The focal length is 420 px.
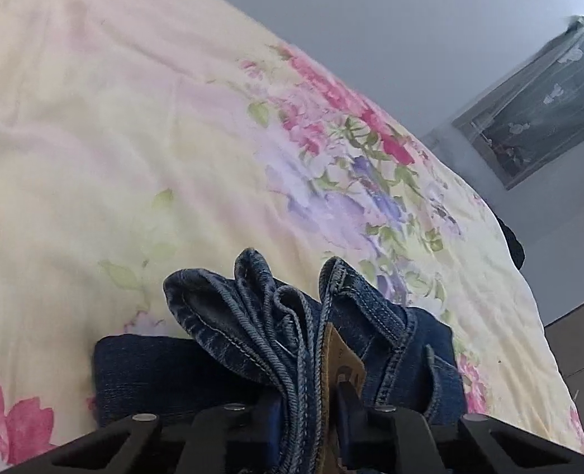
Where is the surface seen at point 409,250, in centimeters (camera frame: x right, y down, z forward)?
(13.7, 1.4, 47.5)

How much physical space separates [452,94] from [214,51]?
1896mm

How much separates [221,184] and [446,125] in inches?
83.79

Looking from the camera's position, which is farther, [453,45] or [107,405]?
[453,45]

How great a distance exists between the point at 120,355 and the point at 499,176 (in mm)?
2767

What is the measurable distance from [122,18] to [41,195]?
0.231 m

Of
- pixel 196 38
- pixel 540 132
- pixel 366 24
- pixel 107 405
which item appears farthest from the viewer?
pixel 540 132

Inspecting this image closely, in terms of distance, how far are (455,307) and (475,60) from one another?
1822 mm

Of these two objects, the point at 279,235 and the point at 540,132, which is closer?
the point at 279,235

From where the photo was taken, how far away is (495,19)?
5.391 feet

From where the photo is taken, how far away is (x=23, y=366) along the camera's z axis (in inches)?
5.46

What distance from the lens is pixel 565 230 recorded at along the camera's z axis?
2.888m

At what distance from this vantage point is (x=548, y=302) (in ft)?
9.141

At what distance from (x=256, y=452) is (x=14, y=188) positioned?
6.87 inches

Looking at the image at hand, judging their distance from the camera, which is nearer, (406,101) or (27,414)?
(27,414)

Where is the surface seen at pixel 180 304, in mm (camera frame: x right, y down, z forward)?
(-43, 26, 157)

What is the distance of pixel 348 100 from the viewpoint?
600 mm

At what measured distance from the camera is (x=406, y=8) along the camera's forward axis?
158.8 cm

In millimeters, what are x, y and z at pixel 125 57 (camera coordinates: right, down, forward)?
(-134, -149, 297)

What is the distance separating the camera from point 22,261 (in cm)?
16.2

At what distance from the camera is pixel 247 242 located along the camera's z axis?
0.915 ft

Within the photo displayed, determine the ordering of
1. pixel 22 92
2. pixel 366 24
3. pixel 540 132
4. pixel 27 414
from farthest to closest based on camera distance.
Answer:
pixel 540 132
pixel 366 24
pixel 22 92
pixel 27 414

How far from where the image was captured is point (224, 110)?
1.153 ft
